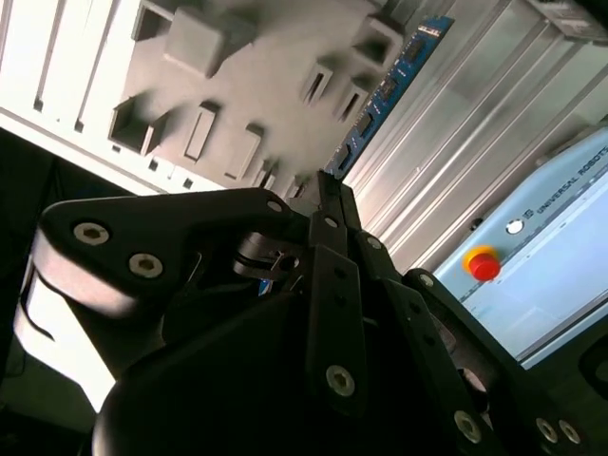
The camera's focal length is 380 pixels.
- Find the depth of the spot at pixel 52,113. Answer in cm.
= 36.9
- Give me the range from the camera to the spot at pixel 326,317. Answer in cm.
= 8.1
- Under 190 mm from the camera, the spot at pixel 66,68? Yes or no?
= no
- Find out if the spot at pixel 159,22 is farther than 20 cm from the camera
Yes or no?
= yes
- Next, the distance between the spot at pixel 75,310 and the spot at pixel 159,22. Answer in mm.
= 317
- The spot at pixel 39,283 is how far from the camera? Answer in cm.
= 7.5
